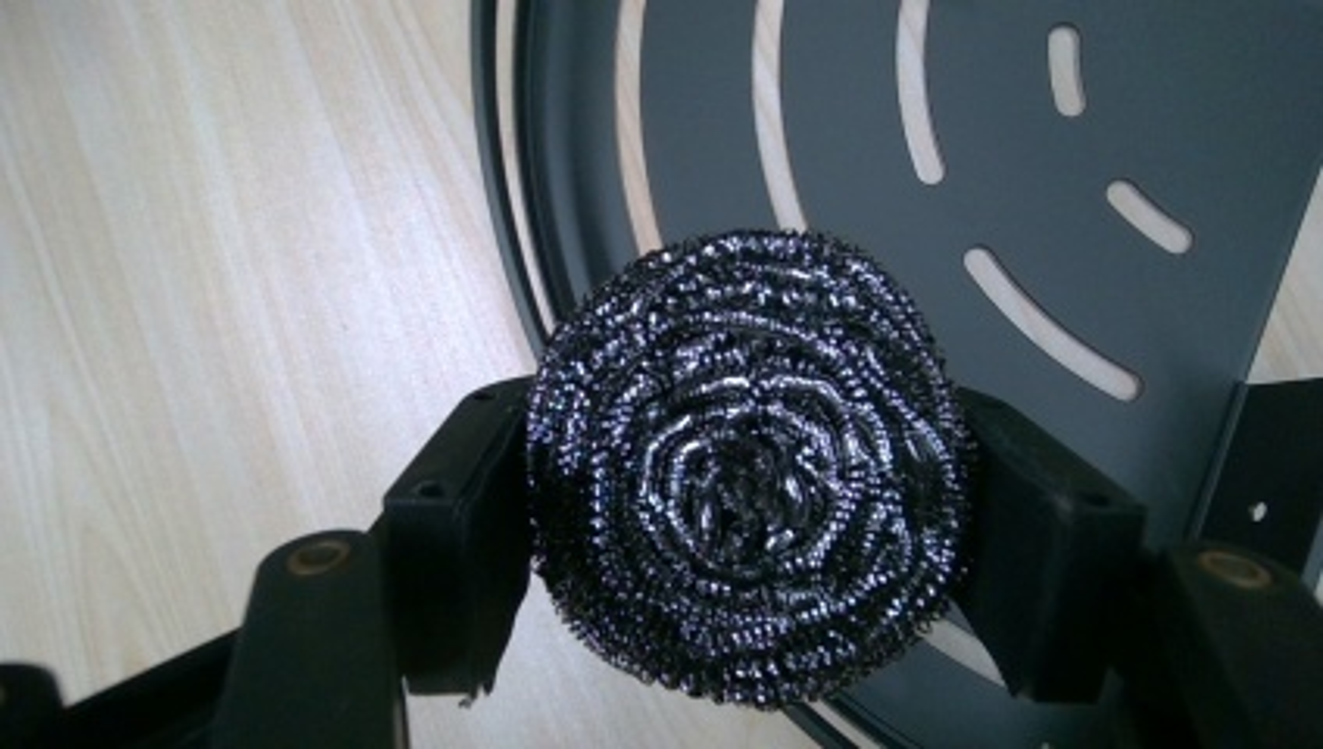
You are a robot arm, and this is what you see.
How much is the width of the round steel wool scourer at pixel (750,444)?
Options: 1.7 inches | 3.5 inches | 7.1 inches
1.7 inches
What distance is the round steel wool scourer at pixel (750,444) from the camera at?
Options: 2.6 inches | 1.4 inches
2.6 inches
